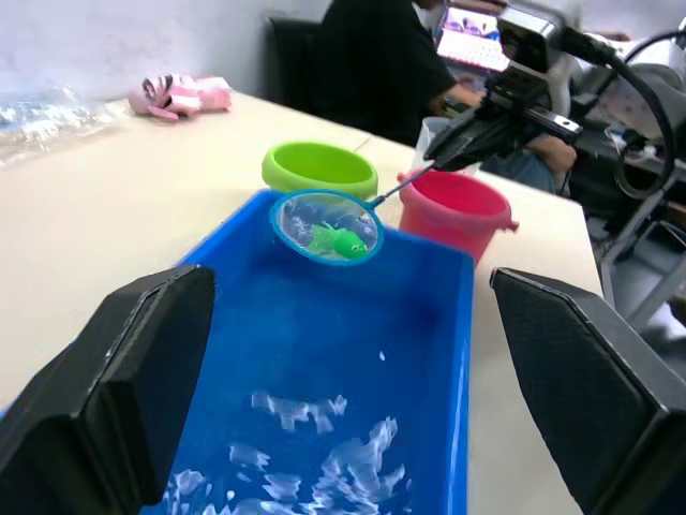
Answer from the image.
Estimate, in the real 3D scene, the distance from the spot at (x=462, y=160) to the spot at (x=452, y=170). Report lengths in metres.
about 0.018 metres
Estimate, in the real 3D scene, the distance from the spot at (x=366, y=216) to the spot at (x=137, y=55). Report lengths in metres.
about 0.701 metres
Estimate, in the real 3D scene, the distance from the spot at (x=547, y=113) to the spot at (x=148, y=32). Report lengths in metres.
about 0.758 metres
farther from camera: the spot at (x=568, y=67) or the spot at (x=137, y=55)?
the spot at (x=137, y=55)
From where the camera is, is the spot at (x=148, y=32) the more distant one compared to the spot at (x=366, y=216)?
yes
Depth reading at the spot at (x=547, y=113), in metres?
about 0.314 metres
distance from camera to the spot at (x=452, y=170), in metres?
about 0.349 metres
